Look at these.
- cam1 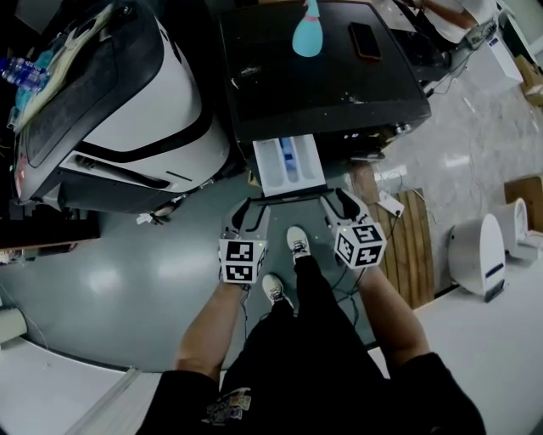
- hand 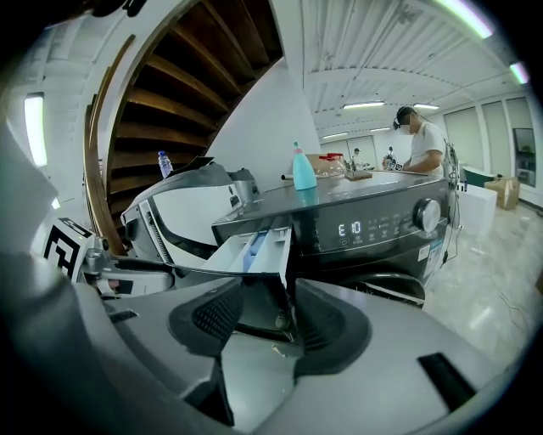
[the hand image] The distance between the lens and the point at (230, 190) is 71 cm.
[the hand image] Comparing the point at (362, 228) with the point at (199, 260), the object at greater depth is the point at (199, 260).
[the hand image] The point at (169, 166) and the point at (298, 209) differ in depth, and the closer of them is the point at (298, 209).
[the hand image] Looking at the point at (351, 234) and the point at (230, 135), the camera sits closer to the point at (351, 234).
